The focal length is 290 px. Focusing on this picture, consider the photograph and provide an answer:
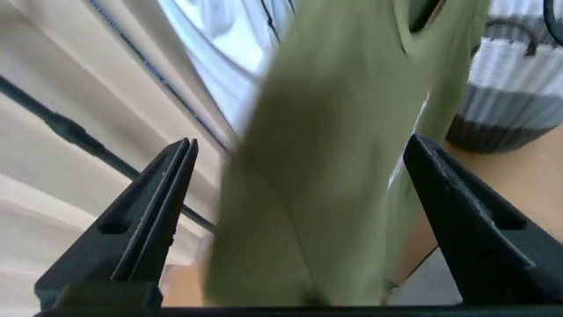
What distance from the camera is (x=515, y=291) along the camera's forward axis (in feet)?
0.298

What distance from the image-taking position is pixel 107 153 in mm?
547

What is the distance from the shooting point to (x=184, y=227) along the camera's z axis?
111.6 cm

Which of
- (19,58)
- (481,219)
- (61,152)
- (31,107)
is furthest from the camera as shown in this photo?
(61,152)

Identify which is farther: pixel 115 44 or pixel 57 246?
pixel 57 246

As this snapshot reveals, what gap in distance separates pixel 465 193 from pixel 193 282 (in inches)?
48.86

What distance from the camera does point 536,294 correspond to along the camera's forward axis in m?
0.083

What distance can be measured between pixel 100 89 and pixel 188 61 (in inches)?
8.50

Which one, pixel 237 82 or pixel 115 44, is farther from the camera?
pixel 237 82

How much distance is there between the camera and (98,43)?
58.3cm

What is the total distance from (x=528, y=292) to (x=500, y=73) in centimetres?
87.7

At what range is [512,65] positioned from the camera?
0.720m

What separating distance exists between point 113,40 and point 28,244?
61.2cm

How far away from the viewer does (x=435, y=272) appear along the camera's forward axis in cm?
67.6

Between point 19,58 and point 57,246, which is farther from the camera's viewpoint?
point 57,246

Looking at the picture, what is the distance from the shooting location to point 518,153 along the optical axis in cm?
97.4

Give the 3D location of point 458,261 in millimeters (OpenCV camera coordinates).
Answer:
(75, 44, 119)

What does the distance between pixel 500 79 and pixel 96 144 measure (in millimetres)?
973

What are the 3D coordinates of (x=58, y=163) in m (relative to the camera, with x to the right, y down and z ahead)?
(-0.536, 0.015, 0.702)

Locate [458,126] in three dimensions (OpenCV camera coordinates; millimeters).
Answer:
(607, -104, 963)

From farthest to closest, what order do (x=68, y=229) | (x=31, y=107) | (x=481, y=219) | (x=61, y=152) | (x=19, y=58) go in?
(x=68, y=229), (x=61, y=152), (x=19, y=58), (x=31, y=107), (x=481, y=219)

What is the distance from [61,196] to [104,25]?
0.432m

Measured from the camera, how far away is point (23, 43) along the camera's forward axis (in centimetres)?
54.7
